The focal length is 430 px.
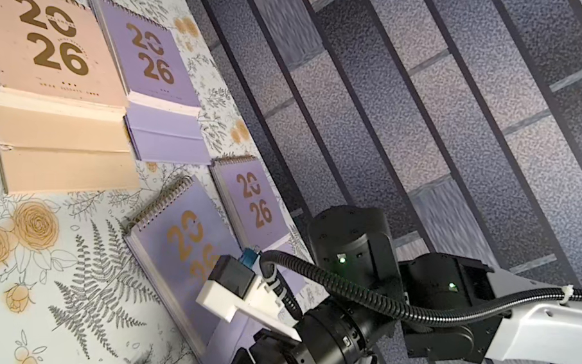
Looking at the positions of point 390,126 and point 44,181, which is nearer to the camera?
point 44,181

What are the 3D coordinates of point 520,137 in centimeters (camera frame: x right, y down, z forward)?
(36.6, -7.1, 74.1)

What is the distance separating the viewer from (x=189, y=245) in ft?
1.586

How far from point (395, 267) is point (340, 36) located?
20.07 inches

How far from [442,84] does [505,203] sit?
0.697 feet

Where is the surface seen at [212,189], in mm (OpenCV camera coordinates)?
(-113, 9, 604)

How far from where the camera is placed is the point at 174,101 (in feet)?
1.877

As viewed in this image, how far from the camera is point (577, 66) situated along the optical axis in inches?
27.47

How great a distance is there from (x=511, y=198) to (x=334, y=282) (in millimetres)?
521

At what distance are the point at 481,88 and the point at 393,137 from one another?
0.156m

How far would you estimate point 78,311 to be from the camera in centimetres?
34.2

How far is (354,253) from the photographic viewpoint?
1.264 feet

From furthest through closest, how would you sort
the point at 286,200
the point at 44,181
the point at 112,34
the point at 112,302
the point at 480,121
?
the point at 286,200
the point at 480,121
the point at 112,34
the point at 112,302
the point at 44,181

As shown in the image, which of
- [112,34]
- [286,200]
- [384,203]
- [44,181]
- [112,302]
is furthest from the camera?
[286,200]

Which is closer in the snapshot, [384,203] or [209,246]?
[209,246]

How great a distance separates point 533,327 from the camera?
383mm

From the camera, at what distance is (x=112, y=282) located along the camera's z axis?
384mm

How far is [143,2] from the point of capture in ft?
2.072

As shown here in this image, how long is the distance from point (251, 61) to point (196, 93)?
0.670 ft

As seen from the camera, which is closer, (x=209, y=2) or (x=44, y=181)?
(x=44, y=181)

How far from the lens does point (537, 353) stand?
0.390m

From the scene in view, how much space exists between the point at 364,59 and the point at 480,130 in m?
0.222

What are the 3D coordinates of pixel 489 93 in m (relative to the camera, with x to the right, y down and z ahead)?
(0.319, -0.139, 0.738)
